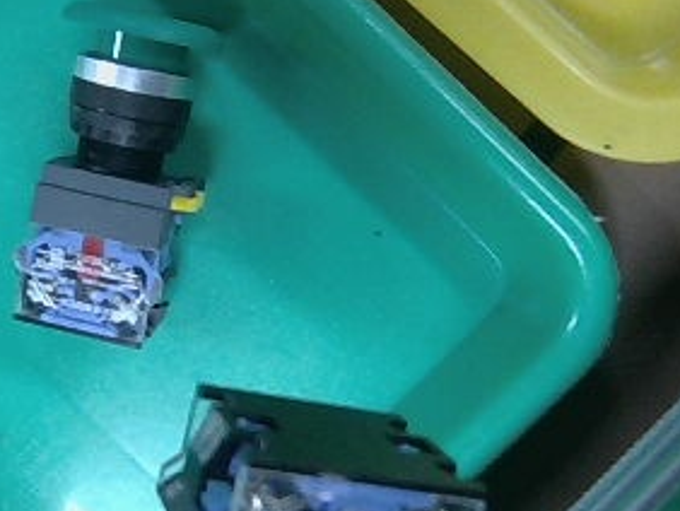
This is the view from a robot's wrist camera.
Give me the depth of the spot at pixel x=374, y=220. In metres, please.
0.288
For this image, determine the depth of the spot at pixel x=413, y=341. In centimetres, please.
29.2
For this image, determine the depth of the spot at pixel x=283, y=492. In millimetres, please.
137
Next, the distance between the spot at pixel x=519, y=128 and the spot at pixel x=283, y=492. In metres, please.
0.171
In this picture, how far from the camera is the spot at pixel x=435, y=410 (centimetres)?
28.4
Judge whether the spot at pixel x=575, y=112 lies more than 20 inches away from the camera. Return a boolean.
False
